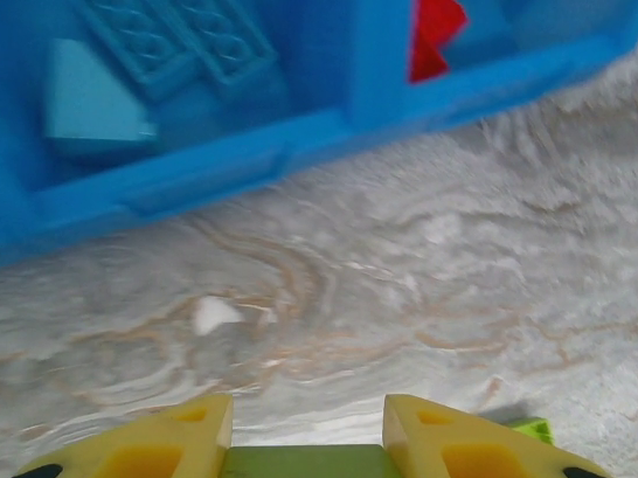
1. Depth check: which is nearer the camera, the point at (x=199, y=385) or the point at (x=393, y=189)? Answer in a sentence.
That would be the point at (x=199, y=385).
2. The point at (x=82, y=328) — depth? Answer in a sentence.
The camera is 21.0 centimetres from the point at (x=82, y=328).
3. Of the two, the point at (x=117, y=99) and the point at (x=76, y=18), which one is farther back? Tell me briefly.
Probably the point at (x=76, y=18).
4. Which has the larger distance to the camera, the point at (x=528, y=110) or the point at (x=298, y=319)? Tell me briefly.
The point at (x=528, y=110), by depth.
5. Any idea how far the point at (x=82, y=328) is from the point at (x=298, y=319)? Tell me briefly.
10.3 centimetres
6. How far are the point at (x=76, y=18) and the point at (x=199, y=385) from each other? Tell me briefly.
Somewhere around 20.1 centimetres.
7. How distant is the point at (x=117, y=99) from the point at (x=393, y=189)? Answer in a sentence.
I'd say 14.7 centimetres.
